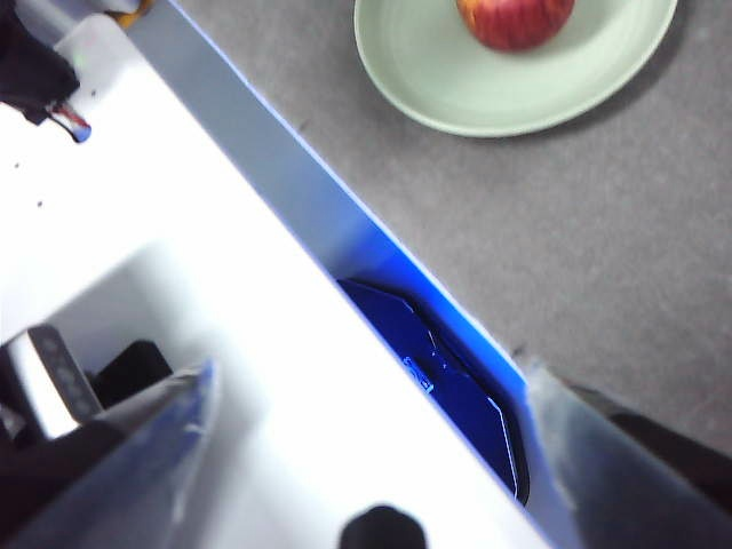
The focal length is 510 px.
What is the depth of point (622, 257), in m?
0.298
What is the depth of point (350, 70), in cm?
37.6
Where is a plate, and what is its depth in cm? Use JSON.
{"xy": [458, 80], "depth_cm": 35.0}
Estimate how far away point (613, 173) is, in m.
0.310
